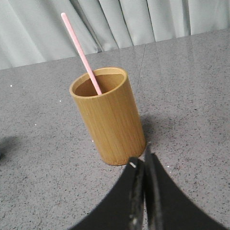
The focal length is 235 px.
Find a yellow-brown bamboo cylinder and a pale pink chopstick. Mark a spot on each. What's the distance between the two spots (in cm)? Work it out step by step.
Yellow-brown bamboo cylinder: pixel (109, 115), depth ≈ 31.0 cm
Pale pink chopstick: pixel (81, 53), depth ≈ 33.7 cm
Gap in the image plane ≈ 9.8 cm
Depth gap = 33.7 - 31.0 = 2.7 cm
Distance = √(gap in the image plane² + depth gap²) = √(9.8² + 2.7²) = 10.2 cm
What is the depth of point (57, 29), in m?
0.746
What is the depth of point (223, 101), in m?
0.434
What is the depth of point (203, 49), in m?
0.618
